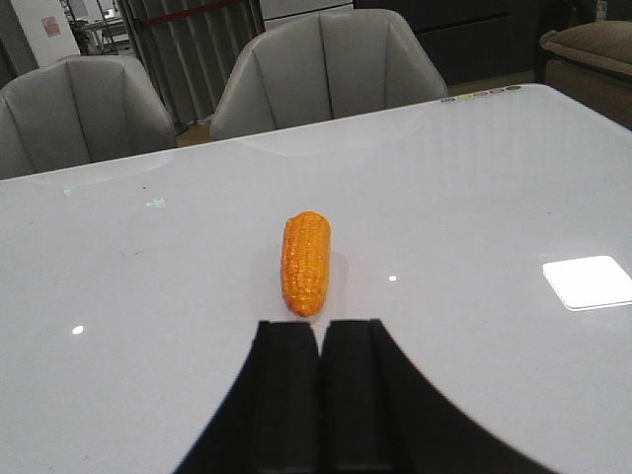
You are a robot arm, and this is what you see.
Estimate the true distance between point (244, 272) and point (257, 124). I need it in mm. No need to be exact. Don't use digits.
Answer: six hundred ten millimetres
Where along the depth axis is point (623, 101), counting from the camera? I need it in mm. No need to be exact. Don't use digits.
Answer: one thousand one hundred ninety millimetres
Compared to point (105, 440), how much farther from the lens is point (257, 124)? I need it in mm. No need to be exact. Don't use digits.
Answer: six hundred ninety-nine millimetres
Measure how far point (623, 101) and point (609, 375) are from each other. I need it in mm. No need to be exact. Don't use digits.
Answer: one thousand one hundred twenty-five millimetres
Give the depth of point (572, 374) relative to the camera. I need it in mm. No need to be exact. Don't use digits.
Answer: three hundred ten millimetres
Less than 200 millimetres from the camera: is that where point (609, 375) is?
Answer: nope
